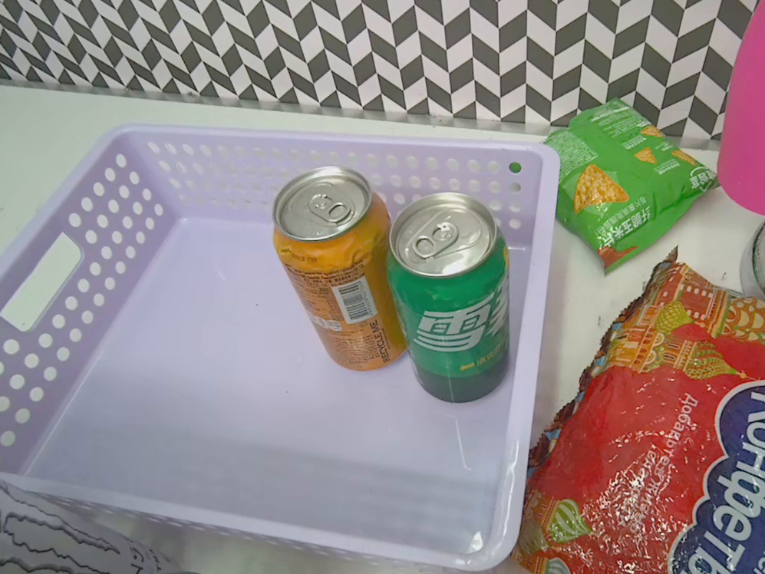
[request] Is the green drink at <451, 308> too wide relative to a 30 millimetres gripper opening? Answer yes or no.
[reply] Yes
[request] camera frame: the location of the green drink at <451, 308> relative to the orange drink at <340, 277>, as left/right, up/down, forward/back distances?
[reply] Right by 61 millimetres / down by 17 millimetres / back by 21 millimetres
